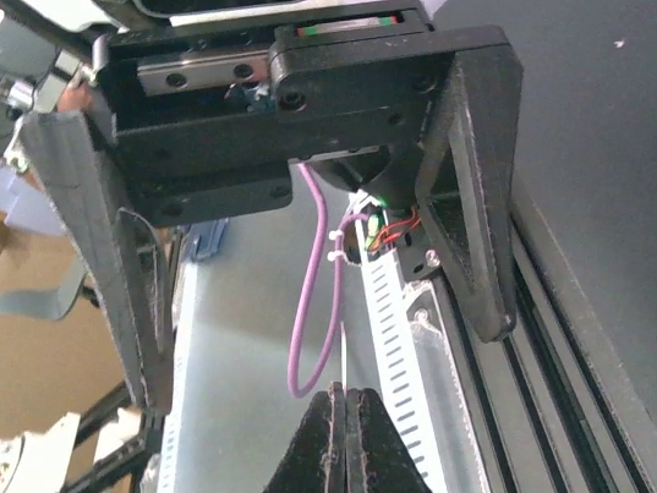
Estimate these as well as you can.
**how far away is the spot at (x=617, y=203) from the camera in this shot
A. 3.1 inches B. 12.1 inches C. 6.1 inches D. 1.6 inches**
B

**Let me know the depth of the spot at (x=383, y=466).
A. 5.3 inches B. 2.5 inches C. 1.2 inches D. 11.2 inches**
B

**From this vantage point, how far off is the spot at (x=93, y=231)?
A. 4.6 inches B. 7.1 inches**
A

